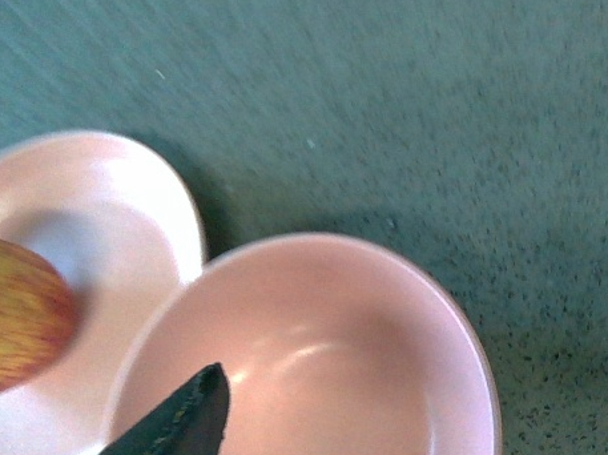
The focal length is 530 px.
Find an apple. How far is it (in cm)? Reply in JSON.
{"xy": [1, 318], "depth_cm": 22.2}
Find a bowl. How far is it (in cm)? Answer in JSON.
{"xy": [313, 397], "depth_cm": 22.9}
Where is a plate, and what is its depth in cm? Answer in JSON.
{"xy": [89, 196], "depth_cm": 30.0}
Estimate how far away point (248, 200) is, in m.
0.283
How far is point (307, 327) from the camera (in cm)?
23.1
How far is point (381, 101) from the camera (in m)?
0.283
